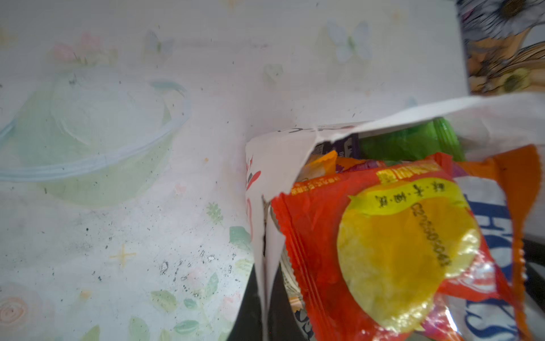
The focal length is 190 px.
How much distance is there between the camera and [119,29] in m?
0.296

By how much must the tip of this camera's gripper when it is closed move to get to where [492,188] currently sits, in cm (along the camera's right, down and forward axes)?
(12.9, -3.8, 1.4)

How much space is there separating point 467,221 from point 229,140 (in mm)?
294

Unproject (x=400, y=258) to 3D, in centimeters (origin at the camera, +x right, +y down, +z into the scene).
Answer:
(6.2, 4.0, 8.8)

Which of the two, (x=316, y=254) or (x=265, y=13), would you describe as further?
(x=265, y=13)

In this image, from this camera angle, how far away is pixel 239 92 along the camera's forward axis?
1.108 ft

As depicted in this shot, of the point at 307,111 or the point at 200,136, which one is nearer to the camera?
the point at 200,136

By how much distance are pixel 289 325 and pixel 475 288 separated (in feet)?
0.316

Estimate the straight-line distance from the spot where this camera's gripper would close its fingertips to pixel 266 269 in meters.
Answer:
0.015

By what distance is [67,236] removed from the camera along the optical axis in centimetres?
26.8

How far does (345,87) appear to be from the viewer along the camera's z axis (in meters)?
0.395

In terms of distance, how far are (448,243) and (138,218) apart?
34.7 centimetres

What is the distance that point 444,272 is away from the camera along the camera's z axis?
0.085 metres

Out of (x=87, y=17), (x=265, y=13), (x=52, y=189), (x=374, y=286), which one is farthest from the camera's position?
(x=265, y=13)

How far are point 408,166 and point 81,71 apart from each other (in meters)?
0.411

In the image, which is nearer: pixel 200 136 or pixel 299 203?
pixel 299 203

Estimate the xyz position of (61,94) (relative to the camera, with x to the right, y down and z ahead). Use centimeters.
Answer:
(-29.3, -9.3, 27.4)

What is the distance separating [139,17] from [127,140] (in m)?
0.185

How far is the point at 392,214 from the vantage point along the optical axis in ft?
0.303

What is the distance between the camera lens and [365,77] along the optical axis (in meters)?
0.409

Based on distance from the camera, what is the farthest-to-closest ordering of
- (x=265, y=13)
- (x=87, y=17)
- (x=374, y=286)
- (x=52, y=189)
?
(x=265, y=13) > (x=87, y=17) > (x=52, y=189) > (x=374, y=286)

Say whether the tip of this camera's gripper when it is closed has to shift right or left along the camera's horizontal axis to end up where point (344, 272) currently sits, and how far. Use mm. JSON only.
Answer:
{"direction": "right", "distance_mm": 37}

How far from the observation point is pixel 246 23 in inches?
13.71

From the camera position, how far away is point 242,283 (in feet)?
1.066

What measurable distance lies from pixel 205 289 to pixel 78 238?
19.5cm

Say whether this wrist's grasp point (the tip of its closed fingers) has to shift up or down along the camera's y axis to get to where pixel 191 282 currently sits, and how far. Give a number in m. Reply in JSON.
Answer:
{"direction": "down", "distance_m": 0.124}

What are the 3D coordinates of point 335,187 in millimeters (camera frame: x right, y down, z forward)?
(35, 11, 96)
